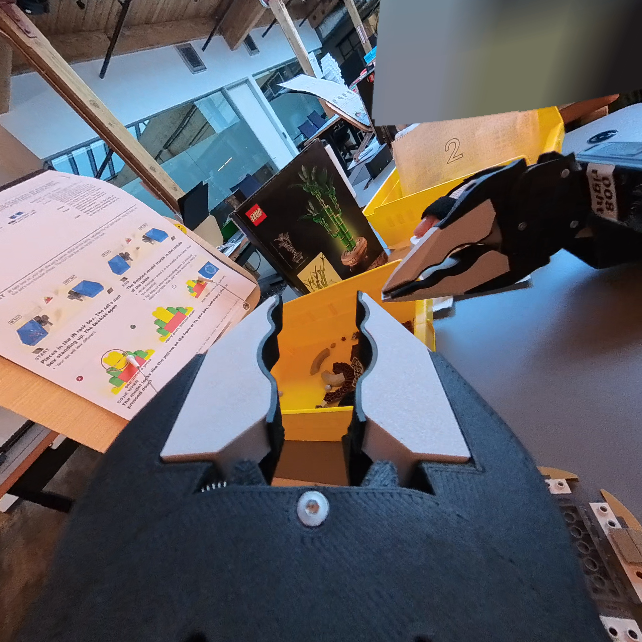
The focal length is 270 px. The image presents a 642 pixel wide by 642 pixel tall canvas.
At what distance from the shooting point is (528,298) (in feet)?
1.078

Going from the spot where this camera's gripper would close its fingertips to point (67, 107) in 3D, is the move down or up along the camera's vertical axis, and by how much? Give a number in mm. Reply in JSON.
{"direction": "up", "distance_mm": 2583}

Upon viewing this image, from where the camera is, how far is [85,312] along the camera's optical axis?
361mm

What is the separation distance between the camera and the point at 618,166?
16.0cm

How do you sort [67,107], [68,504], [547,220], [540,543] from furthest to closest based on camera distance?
1. [67,107]
2. [68,504]
3. [547,220]
4. [540,543]

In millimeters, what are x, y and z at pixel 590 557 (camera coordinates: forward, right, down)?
(170, 170, 149)

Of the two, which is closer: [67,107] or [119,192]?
[119,192]

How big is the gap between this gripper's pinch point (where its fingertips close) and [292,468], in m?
0.294

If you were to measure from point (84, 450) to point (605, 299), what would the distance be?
13.493ft

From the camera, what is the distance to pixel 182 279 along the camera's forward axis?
1.459ft

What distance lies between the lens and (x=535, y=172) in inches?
7.63

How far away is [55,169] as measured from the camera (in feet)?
10.884

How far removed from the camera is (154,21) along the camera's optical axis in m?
4.291

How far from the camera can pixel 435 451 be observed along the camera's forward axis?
2.48 inches

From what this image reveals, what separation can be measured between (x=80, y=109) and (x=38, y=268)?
323.6 centimetres

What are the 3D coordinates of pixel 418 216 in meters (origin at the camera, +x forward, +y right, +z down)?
(0.504, 0.182, -0.196)

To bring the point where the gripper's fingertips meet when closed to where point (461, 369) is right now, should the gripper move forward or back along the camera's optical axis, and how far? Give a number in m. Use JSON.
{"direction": "forward", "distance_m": 0.163}

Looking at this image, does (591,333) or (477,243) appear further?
(591,333)

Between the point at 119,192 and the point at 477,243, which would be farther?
the point at 119,192

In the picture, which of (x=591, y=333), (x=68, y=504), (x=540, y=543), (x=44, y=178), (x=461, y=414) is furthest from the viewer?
(x=68, y=504)

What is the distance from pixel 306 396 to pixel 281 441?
0.078 meters

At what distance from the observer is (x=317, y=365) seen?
1.497 feet

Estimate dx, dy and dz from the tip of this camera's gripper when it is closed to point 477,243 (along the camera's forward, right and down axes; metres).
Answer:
(0.062, 0.125, -0.047)

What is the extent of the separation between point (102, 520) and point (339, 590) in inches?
1.84

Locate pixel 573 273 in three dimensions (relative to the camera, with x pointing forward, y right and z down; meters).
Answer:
(0.318, 0.298, -0.057)

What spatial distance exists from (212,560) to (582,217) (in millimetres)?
302

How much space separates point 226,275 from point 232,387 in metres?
0.444
